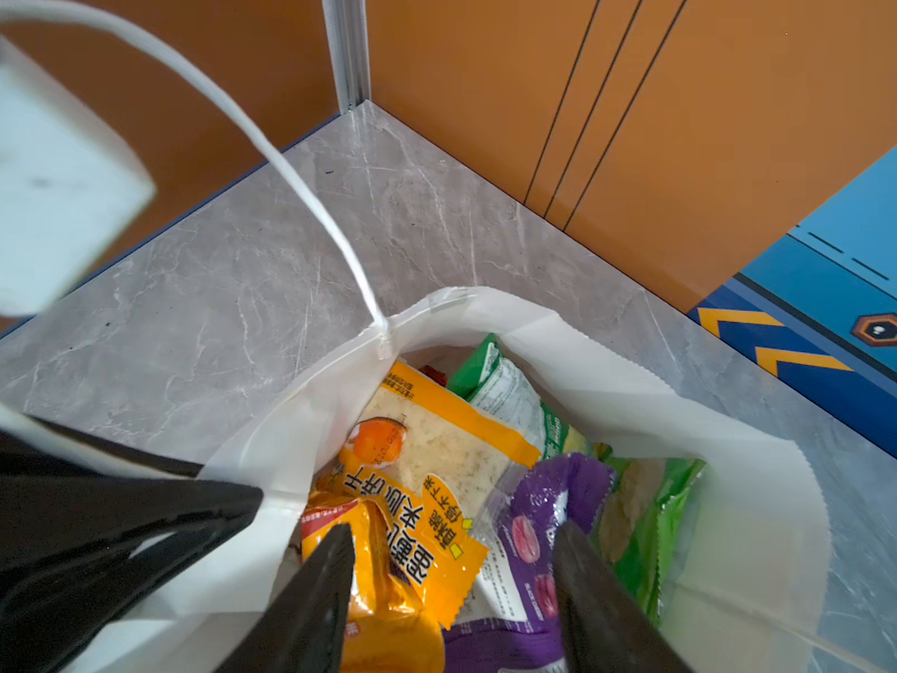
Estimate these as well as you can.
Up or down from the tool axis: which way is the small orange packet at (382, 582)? Go down.
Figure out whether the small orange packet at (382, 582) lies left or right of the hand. That's left.
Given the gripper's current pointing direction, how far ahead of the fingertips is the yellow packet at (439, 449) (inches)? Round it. Around 3 in to go.
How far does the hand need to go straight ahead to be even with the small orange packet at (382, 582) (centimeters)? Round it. It's 3 cm.
